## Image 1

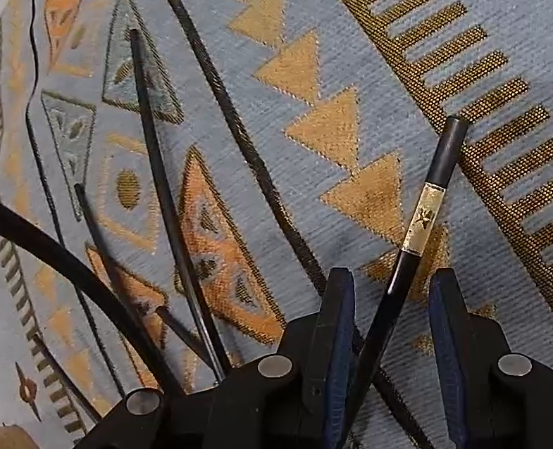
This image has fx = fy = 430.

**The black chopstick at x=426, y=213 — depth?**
113 mm.

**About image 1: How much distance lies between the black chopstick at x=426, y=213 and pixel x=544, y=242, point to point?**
34 mm.

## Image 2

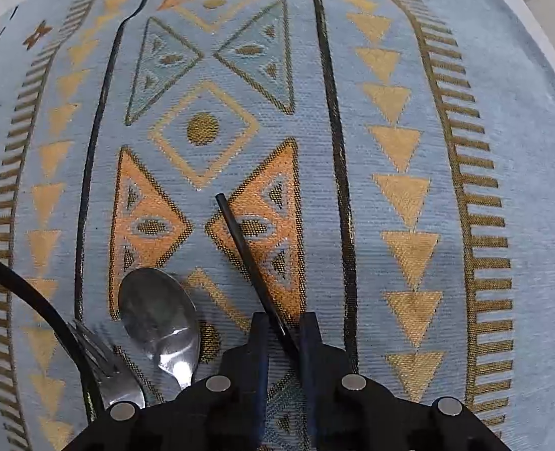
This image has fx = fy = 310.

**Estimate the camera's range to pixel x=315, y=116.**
137 mm.

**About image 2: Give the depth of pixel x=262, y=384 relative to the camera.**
79 mm.

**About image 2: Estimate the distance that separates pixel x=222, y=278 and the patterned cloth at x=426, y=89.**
139 mm.

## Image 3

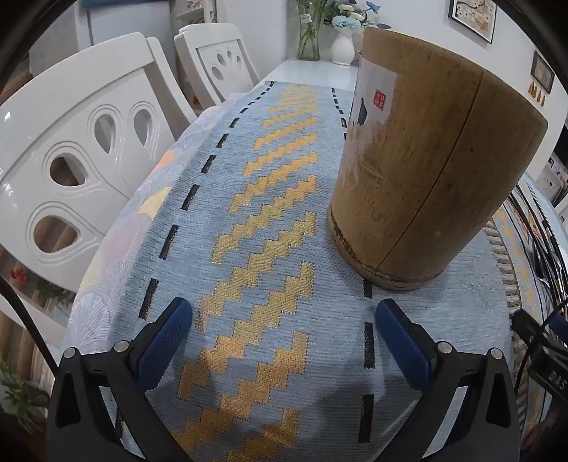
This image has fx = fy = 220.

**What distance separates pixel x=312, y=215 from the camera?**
146 mm.

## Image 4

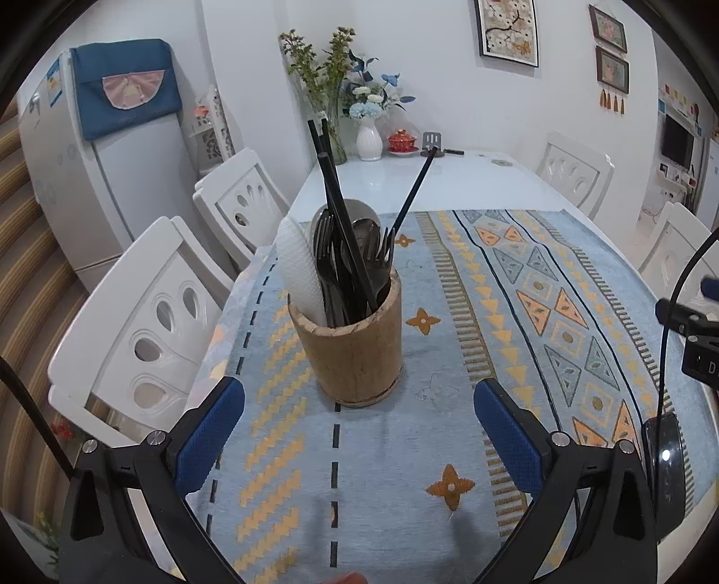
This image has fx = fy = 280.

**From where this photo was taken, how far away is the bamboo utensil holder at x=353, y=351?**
190 mm.

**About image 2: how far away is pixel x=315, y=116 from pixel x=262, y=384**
113 mm.

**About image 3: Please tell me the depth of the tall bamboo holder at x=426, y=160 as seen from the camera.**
57 mm.

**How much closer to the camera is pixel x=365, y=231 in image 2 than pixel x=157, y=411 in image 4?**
136 mm.

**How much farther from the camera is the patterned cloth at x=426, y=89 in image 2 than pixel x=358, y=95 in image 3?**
66 mm.

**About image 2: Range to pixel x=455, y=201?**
126 mm.

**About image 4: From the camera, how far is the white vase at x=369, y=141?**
817 mm.

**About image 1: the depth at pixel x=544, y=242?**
98 mm.

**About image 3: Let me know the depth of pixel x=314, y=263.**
125 mm.

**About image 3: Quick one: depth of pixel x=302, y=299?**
112 mm.

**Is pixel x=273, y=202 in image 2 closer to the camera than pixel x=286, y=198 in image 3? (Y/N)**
Y.

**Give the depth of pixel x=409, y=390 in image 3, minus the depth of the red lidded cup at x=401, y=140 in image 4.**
-742 mm.

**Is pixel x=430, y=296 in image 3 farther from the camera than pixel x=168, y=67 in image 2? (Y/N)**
N.

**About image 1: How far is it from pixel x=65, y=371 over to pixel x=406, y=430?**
188 mm.

